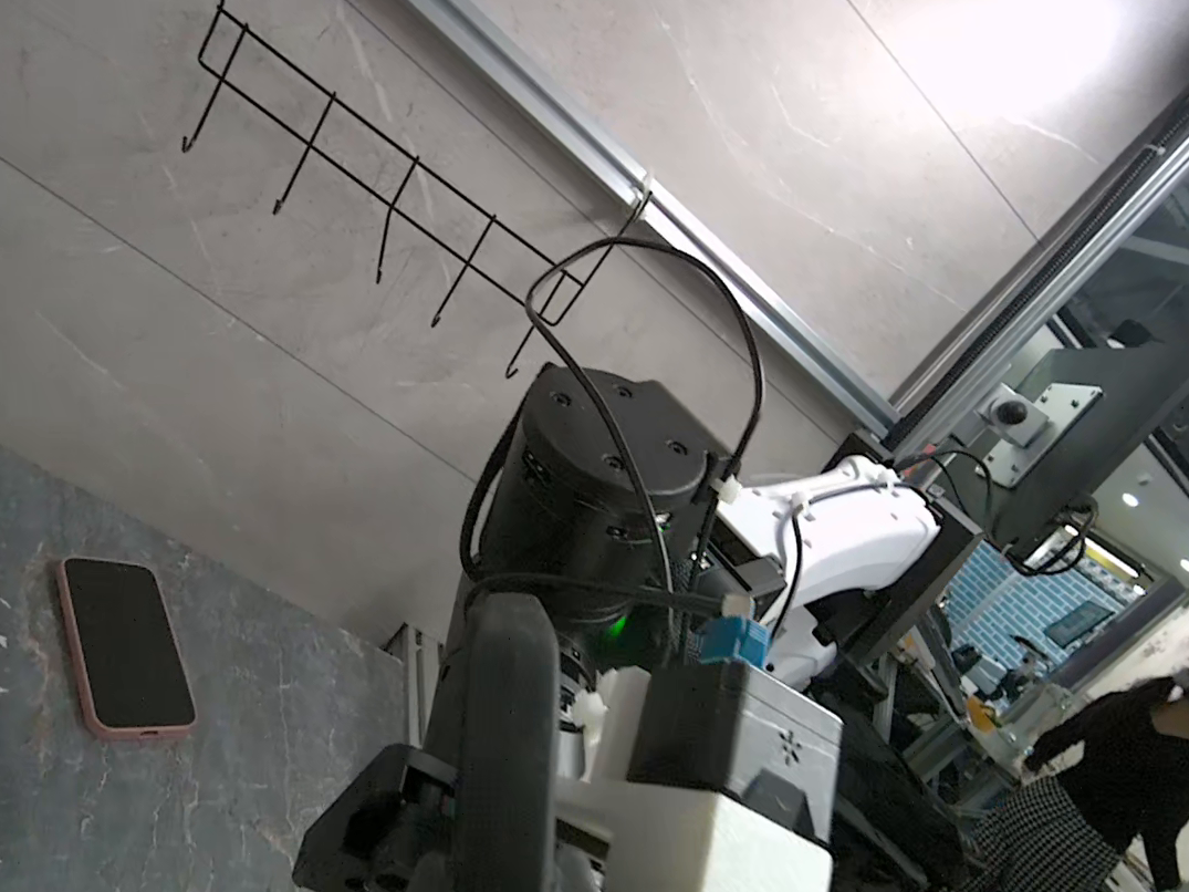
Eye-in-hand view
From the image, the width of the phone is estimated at 2.8in.
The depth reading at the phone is 20.7in.
